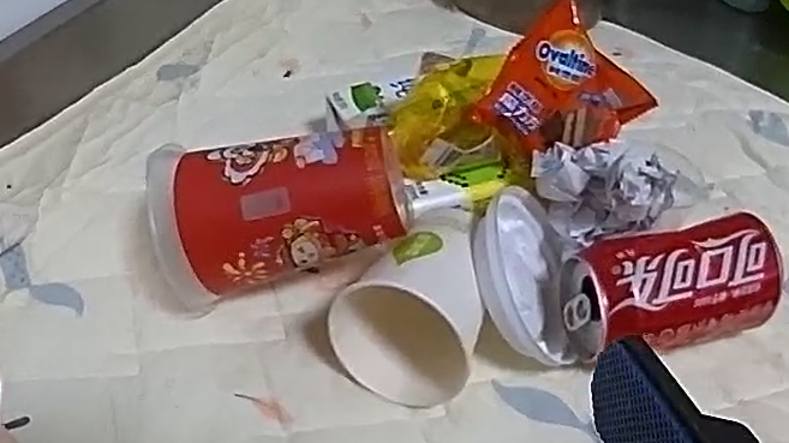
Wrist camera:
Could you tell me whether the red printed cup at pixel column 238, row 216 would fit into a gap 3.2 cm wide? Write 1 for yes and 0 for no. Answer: 0
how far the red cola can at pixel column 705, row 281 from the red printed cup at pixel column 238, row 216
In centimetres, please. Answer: 22.9 cm
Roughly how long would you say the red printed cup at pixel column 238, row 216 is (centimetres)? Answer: 12.4 cm
